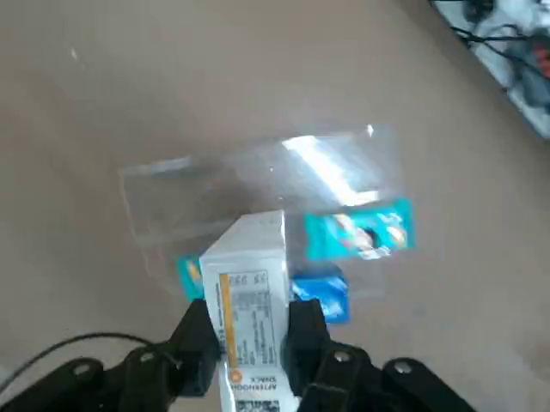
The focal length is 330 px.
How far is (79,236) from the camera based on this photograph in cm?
51.0

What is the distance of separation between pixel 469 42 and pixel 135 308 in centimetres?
64.1

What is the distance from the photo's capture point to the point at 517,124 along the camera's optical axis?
486mm

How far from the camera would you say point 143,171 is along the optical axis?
495 mm

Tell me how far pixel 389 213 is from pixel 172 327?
0.38 metres

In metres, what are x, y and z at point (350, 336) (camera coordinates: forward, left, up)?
(0.531, -0.116, -0.205)

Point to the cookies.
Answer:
[248, 295]

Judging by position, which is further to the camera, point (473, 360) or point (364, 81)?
point (473, 360)

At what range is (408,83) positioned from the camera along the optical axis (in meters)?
0.48

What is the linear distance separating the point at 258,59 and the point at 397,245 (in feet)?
1.04

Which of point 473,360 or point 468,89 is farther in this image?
point 473,360

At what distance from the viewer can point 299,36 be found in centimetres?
46.8

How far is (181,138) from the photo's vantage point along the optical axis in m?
0.49

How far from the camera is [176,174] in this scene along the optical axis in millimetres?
496

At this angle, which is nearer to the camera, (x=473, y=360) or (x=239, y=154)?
(x=239, y=154)

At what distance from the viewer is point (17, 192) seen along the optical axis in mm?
501

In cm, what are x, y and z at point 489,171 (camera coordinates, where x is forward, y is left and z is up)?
(49.5, -31.8, 5.8)

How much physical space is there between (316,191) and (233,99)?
181 mm
